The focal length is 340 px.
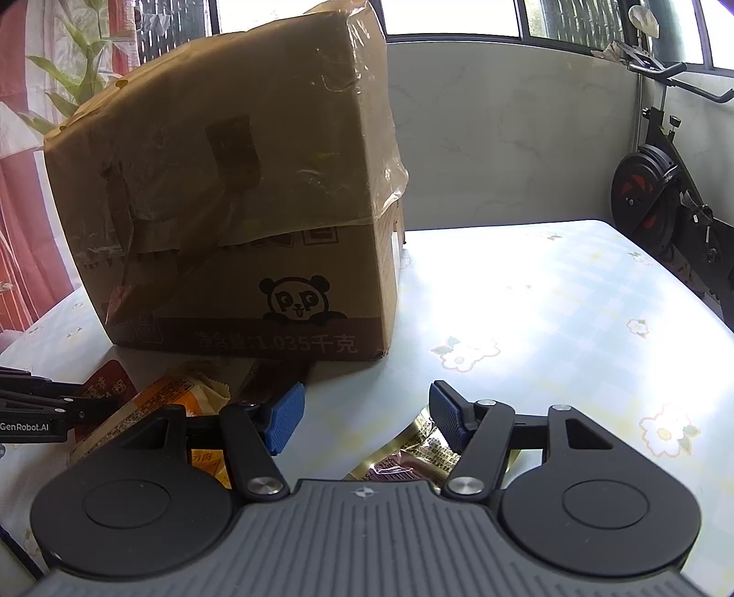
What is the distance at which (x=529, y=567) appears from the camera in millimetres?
35

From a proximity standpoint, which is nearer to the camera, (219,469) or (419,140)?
(219,469)

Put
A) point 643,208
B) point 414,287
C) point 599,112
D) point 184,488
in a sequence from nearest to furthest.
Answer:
point 184,488 → point 414,287 → point 643,208 → point 599,112

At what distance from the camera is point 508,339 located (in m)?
0.231

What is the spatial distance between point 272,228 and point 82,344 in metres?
0.328

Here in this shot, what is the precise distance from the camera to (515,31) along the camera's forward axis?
1155mm

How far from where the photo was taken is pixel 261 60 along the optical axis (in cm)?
13.7

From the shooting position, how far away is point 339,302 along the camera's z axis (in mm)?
212

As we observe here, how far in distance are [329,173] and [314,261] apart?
0.175 feet

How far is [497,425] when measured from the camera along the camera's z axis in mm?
81

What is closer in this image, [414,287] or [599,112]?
[414,287]

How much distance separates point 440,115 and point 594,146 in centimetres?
81.9

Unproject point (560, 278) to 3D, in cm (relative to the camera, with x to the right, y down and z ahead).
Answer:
(19.0, -2.6, 29.3)

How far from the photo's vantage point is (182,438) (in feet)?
0.231

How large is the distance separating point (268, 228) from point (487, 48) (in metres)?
1.536

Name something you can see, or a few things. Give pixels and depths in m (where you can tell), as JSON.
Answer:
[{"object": "flowered tablecloth", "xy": [551, 294], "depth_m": 0.273}, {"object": "gold-brown packet", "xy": [412, 452], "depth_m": 0.160}, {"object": "box", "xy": [239, 206], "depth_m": 0.184}, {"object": "exercise bike", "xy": [665, 193]}]

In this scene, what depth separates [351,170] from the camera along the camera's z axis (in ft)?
0.552

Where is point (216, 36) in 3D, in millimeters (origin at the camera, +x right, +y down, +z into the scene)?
(-83, -150, 134)
